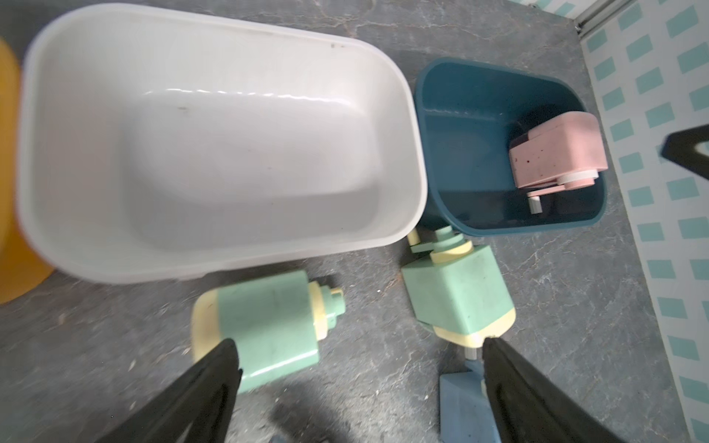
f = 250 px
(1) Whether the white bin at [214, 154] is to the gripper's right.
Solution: Nope.
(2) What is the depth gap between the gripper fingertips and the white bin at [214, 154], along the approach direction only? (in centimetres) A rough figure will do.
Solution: Approximately 15 centimetres.
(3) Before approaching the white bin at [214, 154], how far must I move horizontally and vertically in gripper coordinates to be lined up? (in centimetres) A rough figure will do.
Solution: 12 centimetres left, then 4 centimetres up.
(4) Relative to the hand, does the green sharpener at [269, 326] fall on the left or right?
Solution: Left.
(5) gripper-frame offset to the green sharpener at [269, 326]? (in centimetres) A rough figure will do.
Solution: 5 centimetres left, then 3 centimetres down, then 3 centimetres forward.
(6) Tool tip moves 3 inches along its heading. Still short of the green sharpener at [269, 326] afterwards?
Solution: Nope.
